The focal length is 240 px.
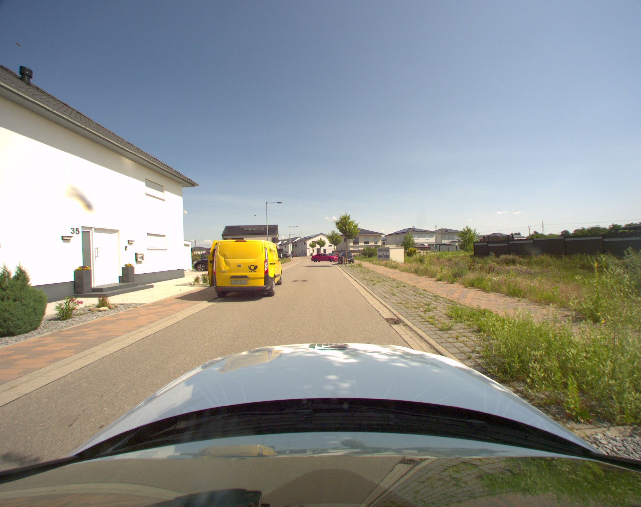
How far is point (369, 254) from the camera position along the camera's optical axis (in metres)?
42.6

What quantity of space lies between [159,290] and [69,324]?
463 cm

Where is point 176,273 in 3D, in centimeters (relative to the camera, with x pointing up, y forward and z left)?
(-123, 1393, 865)

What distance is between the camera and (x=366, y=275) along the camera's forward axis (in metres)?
14.6

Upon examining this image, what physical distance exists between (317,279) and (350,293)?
4.91 meters

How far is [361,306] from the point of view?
6807 mm

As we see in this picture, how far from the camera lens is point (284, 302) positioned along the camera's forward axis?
7523 mm

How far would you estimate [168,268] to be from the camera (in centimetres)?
1321

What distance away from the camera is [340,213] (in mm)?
25338

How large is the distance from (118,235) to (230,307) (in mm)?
7186

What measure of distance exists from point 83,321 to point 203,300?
9.21 ft

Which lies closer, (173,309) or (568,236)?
(173,309)

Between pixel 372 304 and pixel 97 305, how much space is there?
8241 millimetres

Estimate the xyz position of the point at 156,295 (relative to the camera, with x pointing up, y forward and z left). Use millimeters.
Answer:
(-1553, 8704, 6131)

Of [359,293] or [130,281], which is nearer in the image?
[359,293]

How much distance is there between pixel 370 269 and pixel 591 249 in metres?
19.7

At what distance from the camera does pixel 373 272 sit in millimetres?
15609

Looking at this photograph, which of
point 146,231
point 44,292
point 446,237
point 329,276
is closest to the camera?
point 44,292

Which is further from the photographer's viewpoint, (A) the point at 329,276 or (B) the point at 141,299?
(A) the point at 329,276

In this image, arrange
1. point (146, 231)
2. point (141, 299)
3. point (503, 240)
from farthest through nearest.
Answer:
point (503, 240), point (146, 231), point (141, 299)

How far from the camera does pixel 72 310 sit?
19.3 feet

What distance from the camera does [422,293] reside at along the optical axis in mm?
8022

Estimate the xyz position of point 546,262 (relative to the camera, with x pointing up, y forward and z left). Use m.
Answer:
(-0.94, 21.99, -20.31)
